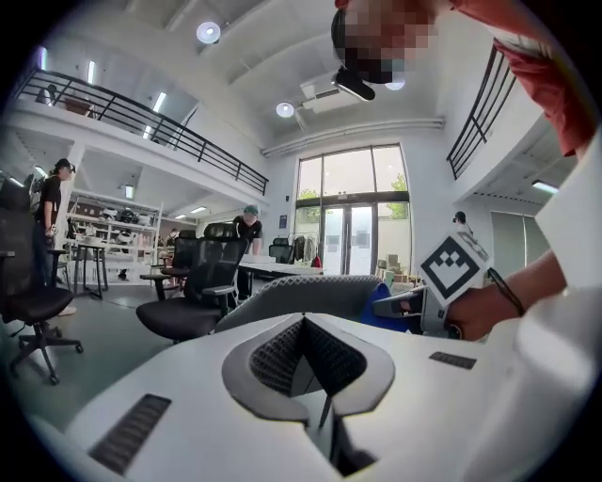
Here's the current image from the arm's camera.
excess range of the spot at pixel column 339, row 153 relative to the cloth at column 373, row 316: 14 ft
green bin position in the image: Not found
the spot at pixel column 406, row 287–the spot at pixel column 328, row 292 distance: 10 ft
